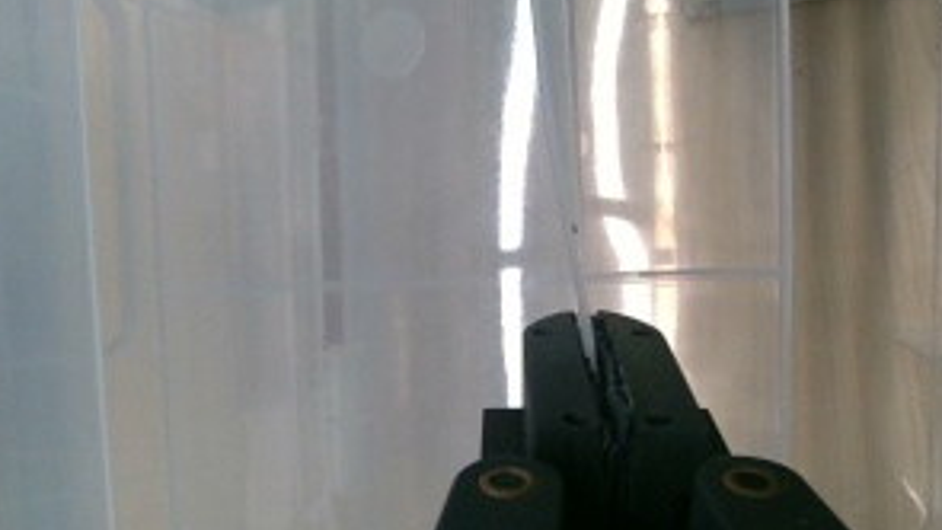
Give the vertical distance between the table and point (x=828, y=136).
~0.0cm

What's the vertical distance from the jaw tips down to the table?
~18.0cm

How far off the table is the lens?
~28.7cm

